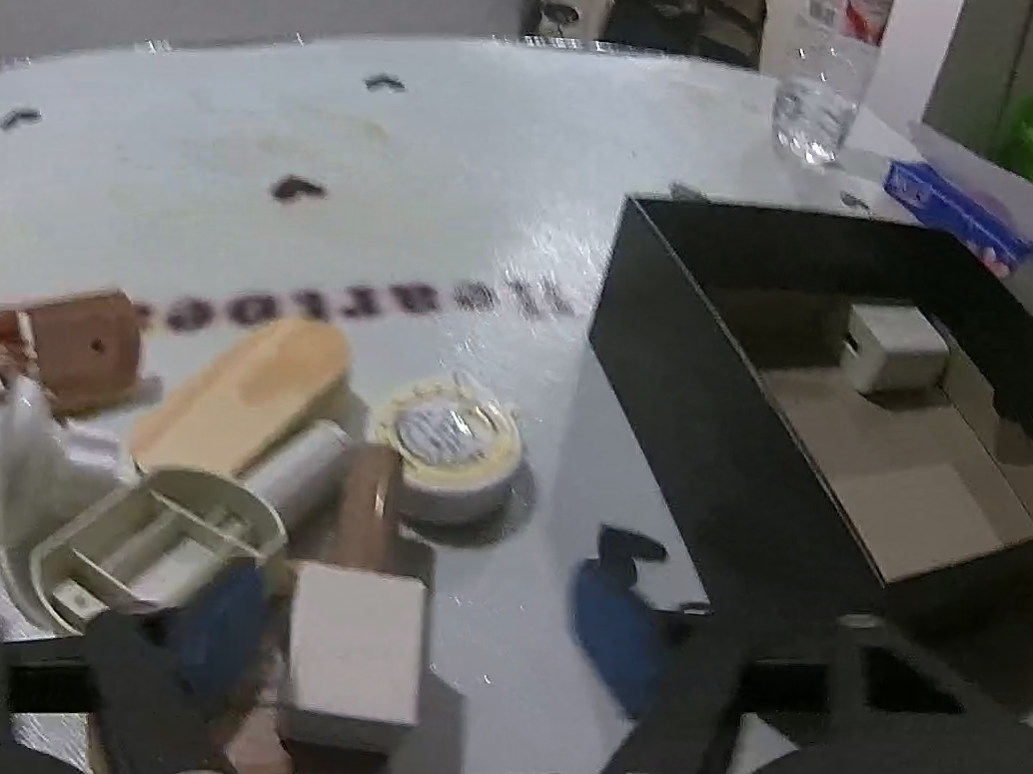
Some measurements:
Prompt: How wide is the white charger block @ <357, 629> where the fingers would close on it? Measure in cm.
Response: Approximately 3.0cm

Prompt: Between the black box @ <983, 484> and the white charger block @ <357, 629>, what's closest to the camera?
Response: The white charger block

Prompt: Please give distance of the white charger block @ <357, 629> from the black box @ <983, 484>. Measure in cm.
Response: Approximately 28.2cm

